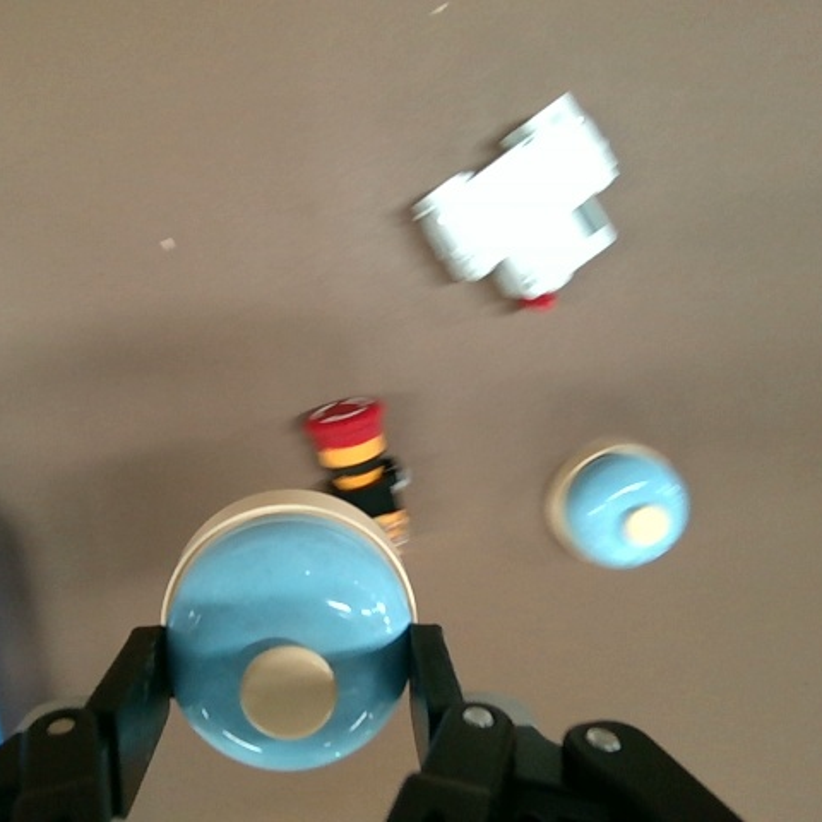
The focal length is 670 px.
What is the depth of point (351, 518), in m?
0.162
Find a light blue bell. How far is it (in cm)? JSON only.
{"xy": [288, 658], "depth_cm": 13.5}
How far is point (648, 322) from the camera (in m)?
0.339
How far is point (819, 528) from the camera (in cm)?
36.4
